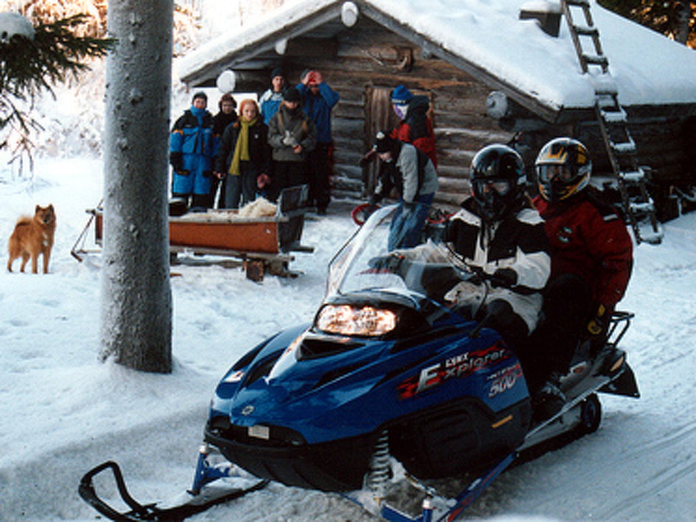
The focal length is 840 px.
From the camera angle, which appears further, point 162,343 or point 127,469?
point 162,343

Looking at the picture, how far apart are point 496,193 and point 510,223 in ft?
0.58

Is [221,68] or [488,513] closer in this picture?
[488,513]

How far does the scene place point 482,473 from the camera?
12.8 feet

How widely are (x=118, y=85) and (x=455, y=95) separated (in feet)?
27.4

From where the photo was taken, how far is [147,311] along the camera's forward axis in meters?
5.41

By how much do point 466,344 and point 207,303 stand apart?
4.41 m

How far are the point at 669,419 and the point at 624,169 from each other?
9069 millimetres

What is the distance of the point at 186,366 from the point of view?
5875 millimetres

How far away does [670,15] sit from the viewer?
20.4 metres

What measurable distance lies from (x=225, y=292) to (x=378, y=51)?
648cm

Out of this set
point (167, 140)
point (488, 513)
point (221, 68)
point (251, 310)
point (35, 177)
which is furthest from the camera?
point (35, 177)

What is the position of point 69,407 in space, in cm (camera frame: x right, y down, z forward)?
(-162, 85, 489)

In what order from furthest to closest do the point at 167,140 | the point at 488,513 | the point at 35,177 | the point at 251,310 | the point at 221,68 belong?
1. the point at 35,177
2. the point at 221,68
3. the point at 251,310
4. the point at 167,140
5. the point at 488,513

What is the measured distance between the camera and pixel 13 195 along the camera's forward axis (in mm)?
15203

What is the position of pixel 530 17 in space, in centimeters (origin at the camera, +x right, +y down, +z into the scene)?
(291, -390, 1343)

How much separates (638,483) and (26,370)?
378 centimetres

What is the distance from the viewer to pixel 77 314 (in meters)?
6.84

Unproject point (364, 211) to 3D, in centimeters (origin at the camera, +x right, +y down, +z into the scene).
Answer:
(24, -69, 1175)

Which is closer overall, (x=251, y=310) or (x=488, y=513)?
(x=488, y=513)

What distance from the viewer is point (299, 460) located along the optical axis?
3365 millimetres

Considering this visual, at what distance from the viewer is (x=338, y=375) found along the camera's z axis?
3531 mm

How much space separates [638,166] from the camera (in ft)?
44.2
